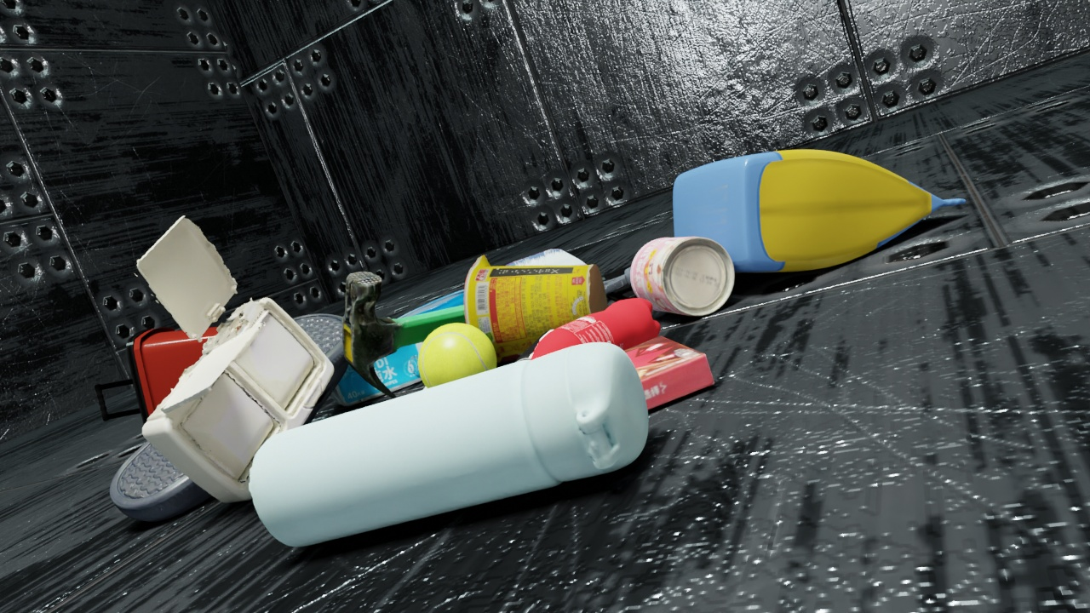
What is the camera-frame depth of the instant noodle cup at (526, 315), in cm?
71.2
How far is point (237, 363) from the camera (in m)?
0.525
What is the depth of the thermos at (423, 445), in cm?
40.9
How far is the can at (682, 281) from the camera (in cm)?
67.5
